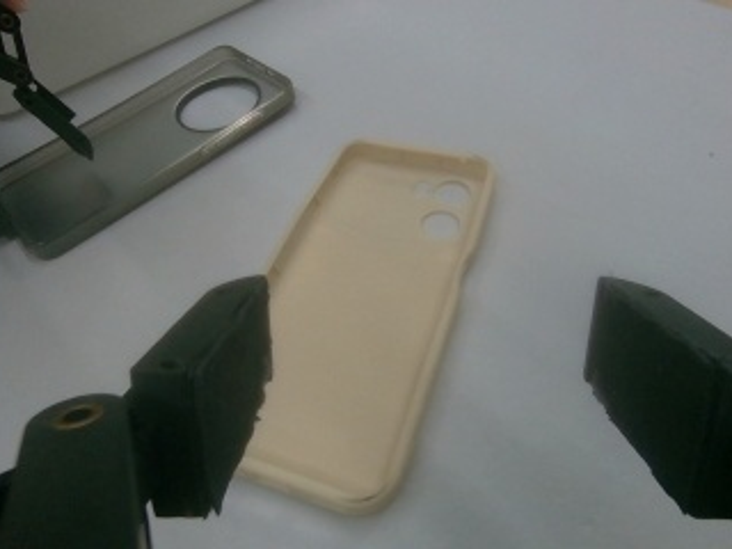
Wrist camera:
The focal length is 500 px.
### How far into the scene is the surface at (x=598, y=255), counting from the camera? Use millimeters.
Roughly 210 millimeters.

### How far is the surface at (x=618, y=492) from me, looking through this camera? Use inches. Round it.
Around 6 inches.

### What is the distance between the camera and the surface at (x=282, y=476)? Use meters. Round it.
That's 0.17 meters.

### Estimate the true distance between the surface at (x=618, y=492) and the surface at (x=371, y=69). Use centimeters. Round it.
It's about 27 centimeters.

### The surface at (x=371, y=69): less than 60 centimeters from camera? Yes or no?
Yes

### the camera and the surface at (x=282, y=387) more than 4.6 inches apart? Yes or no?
Yes

